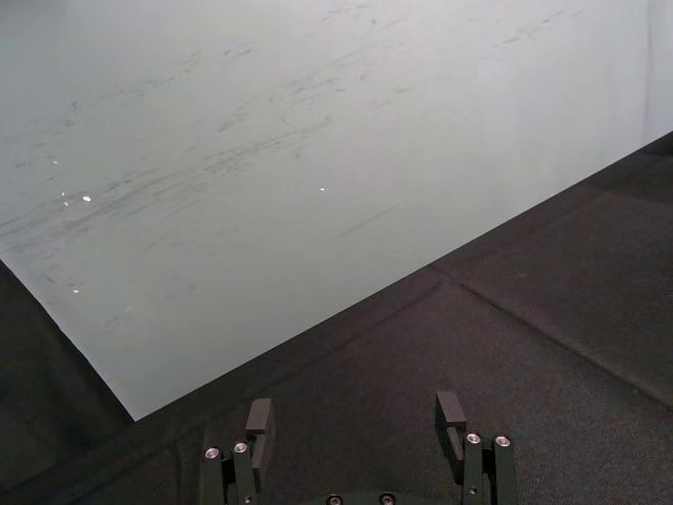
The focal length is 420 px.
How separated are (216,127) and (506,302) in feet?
1.571

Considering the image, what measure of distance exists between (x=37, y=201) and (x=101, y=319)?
20.6cm

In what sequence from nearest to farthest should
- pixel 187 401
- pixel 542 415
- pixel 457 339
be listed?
pixel 542 415
pixel 457 339
pixel 187 401

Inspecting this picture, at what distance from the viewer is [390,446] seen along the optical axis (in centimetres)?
36.9

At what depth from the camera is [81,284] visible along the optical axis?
663 millimetres

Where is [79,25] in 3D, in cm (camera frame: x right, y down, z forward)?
(-37.6, -32.7, 59.5)

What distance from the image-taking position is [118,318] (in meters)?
0.681

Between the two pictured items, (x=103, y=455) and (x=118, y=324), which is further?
(x=118, y=324)

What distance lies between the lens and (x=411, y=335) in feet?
1.626

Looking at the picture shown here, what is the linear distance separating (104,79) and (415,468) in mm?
654

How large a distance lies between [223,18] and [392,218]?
394 millimetres

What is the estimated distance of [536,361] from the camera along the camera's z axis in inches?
14.59

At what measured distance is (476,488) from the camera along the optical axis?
0.126 metres

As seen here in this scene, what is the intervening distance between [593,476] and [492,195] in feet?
1.786

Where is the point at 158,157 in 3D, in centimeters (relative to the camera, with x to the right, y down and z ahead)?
(-27.8, -14.6, 63.4)

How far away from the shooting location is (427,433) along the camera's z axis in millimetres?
367

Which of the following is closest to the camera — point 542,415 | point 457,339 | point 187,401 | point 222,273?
point 542,415

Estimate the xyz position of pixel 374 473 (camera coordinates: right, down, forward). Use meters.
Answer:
(0.029, 0.187, 0.350)

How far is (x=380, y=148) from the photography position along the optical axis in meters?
0.663

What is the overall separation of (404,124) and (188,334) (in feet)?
1.613

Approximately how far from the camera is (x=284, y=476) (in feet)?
1.271

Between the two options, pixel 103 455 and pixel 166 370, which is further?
pixel 166 370

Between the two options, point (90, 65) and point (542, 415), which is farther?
point (90, 65)
